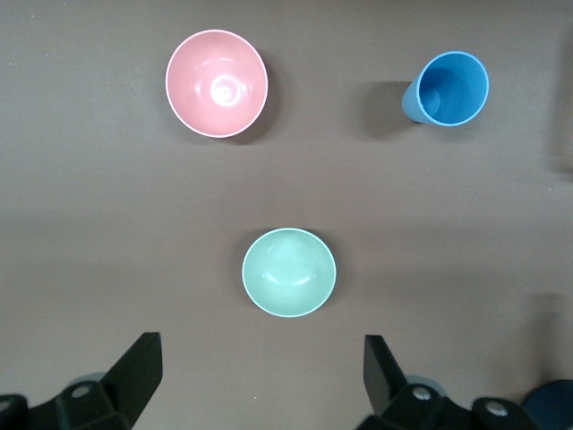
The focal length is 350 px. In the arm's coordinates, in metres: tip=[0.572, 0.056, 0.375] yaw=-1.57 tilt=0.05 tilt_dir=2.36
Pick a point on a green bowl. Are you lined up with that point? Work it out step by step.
Green bowl: at (289, 268)
Spot straight below the gripper: (288, 217)
Error right in the image ≈ 0.001 m
Error up in the image ≈ -0.082 m
Image right, in the arm's axes = (cos(yaw), sin(yaw)) = (cos(-1.57), sin(-1.57)) = (0.001, -1.000)
Image up, in the arm's axes = (-sin(yaw), cos(yaw)) = (1.000, 0.001)
Move = error right × image right + error up × image up = 0.001 × (0.001, -1.000) + (-0.082) × (1.000, 0.001) = (-0.082, -0.001) m
New position = tip + move = (0.572, 0.056) + (-0.082, -0.001) = (0.490, 0.055) m
Distance to move = √((-0.082)² + (-0.001)²) = 0.082 m
Lined up (within 0.02 m)? 0.082 ≥ 0.02, so no
